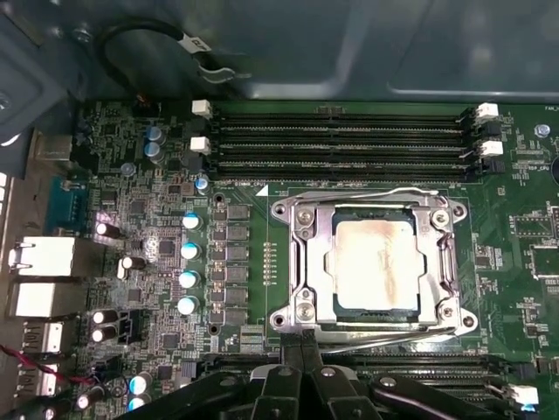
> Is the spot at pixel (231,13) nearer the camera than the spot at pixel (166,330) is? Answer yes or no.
Yes.
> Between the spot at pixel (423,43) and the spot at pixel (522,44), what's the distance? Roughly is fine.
approx 4 centimeters
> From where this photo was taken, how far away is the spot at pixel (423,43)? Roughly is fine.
The depth is 15 centimeters.
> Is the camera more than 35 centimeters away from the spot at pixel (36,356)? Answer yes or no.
No.
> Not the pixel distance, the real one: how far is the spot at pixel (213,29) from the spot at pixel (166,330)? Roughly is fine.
14 centimeters or so.
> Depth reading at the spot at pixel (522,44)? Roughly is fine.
That's 15 centimeters.
